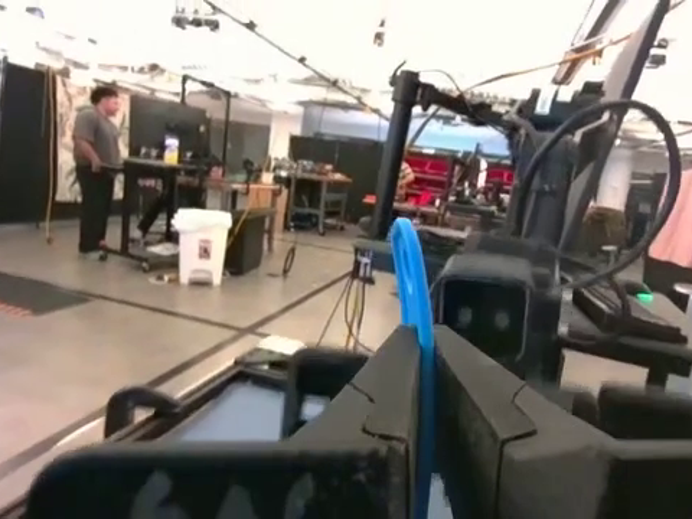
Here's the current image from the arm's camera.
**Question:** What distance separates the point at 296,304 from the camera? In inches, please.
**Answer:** 152.1 inches.

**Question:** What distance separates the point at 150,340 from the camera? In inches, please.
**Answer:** 112.7 inches.

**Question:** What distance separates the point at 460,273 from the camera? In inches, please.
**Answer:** 8.7 inches.

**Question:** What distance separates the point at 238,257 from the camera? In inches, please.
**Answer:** 176.6 inches.

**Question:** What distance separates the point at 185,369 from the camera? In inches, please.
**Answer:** 100.6 inches.

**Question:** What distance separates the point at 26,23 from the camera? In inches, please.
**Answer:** 195.9 inches.

